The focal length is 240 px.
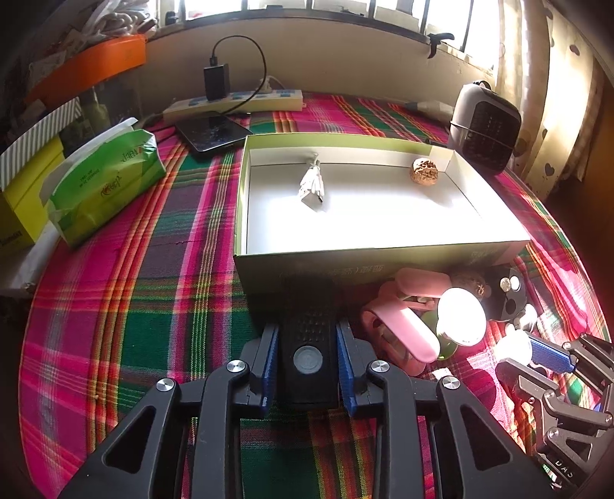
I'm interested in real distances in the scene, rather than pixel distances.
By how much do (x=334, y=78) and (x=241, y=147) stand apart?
36.4cm

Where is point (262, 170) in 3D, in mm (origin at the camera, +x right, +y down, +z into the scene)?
(-43, -87, 214)

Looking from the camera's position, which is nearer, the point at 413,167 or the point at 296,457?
the point at 296,457

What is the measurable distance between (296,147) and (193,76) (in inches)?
16.05

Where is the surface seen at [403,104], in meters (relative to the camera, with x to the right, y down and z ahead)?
(0.245, -0.396, 0.466)

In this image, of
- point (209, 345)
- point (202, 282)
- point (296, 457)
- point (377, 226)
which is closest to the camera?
point (296, 457)

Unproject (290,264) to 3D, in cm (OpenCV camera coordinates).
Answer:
(-0.8, 0.2, 11.7)

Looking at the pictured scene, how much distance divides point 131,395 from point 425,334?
167 mm

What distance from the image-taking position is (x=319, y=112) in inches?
13.72

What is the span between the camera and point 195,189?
19.8 cm

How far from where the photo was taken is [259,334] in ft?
0.408

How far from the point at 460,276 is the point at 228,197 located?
192mm

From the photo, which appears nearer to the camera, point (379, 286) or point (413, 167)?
point (379, 286)

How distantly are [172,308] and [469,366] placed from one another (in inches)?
7.54

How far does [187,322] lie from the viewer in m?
0.124

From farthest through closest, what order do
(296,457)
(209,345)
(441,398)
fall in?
1. (209,345)
2. (296,457)
3. (441,398)

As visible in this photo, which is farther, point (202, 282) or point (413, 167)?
point (413, 167)

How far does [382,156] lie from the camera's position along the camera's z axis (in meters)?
0.229

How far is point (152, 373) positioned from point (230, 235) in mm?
109

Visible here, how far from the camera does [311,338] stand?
10.4cm

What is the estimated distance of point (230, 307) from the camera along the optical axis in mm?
132

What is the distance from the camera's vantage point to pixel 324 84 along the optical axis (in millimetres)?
434

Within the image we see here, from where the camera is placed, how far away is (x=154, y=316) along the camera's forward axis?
12.3 cm
